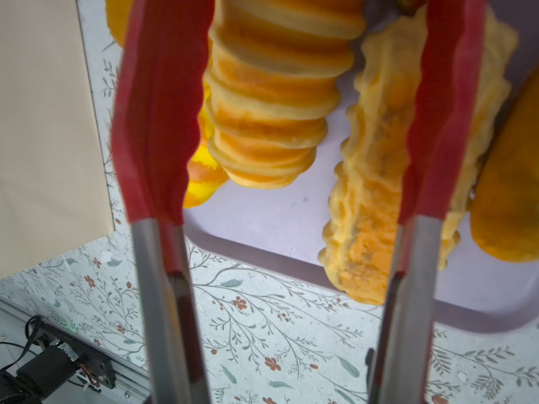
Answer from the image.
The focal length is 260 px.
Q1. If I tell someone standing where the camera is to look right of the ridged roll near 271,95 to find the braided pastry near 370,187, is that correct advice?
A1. Yes.

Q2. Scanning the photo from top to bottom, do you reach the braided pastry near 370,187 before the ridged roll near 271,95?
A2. No.

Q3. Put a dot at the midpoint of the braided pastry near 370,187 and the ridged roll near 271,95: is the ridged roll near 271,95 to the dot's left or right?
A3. Left.

